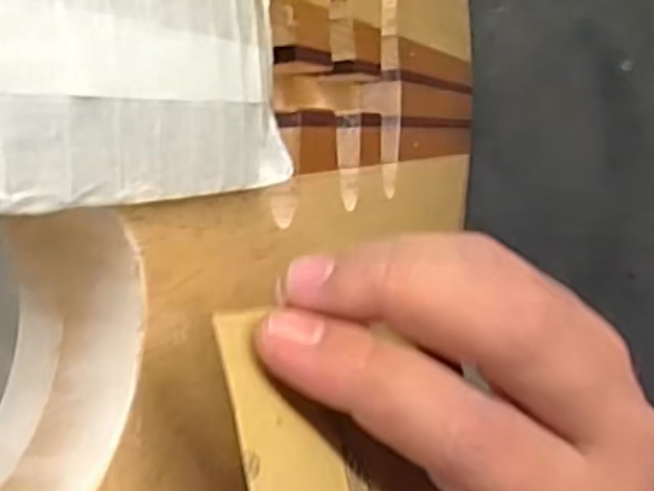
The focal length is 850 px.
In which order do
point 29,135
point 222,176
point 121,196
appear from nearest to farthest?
point 29,135 < point 121,196 < point 222,176

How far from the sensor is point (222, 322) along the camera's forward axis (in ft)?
0.57

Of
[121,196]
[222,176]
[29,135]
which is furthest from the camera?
[222,176]

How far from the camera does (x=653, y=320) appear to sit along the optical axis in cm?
54.3

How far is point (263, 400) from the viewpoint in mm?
171

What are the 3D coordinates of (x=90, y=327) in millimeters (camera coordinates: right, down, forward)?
(-53, 18, 194)

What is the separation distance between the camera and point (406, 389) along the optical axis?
0.17m

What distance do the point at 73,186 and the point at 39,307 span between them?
54 millimetres

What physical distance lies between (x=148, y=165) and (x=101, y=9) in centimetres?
3.3

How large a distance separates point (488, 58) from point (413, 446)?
412 mm

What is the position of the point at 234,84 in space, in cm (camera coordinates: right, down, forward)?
(-2.3, -4.0, 21.1)

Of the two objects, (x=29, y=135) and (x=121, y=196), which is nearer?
(x=29, y=135)

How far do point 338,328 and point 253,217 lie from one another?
7.5cm

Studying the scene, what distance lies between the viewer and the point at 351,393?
0.17 metres

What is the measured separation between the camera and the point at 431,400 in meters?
0.17

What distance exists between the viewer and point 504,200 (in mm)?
534

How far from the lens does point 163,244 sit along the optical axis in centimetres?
19.9

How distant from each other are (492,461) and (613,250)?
401 mm

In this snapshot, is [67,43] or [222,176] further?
[222,176]

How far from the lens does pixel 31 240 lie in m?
0.20

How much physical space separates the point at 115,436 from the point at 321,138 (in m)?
0.14

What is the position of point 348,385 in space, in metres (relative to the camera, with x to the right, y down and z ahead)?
(0.004, 0.027, 0.168)
